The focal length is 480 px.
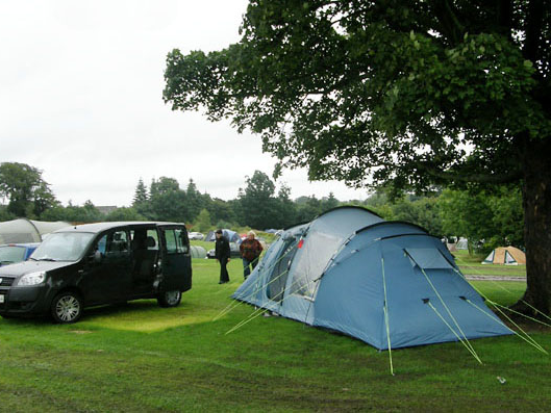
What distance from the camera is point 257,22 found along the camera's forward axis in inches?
335

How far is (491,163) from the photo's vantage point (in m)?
12.1

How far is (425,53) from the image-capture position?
23.9 feet

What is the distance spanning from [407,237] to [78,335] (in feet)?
20.1

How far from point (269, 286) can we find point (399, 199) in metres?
4.74

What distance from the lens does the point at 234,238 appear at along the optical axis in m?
43.4

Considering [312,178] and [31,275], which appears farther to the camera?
[312,178]

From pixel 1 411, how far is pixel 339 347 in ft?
15.1

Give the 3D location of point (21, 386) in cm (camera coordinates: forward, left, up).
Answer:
(577, 293, -208)

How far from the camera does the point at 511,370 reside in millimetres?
6219

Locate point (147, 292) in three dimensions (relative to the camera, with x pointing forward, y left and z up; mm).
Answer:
(11232, 2927, -1987)

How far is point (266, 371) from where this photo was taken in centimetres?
640

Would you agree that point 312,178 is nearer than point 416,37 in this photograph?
No

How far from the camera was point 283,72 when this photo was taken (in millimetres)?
9437

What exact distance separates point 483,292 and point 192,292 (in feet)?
29.4

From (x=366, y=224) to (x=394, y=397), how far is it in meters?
4.48

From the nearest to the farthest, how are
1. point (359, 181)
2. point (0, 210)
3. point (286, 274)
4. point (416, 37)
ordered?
point (416, 37) → point (286, 274) → point (359, 181) → point (0, 210)

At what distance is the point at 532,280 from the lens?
381 inches

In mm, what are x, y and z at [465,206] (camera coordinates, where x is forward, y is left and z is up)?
(37845, -15461, 2)

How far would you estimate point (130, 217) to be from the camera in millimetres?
77646

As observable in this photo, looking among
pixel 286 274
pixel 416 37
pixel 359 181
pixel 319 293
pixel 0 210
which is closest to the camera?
pixel 416 37

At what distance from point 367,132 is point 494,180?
3173mm

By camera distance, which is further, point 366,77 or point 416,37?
point 366,77
